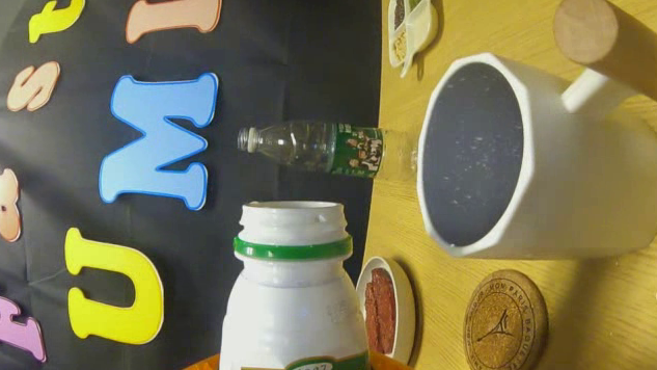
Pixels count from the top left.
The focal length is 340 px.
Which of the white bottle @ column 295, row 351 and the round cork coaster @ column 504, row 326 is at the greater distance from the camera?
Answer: the round cork coaster
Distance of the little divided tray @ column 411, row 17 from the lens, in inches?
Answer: approx. 20.0 in
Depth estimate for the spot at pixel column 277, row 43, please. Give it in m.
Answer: approx. 0.758 m
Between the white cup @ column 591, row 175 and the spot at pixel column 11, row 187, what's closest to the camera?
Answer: the white cup @ column 591, row 175
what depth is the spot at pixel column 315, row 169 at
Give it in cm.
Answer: approx. 41.0 cm
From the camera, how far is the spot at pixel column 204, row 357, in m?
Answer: approx. 0.720 m
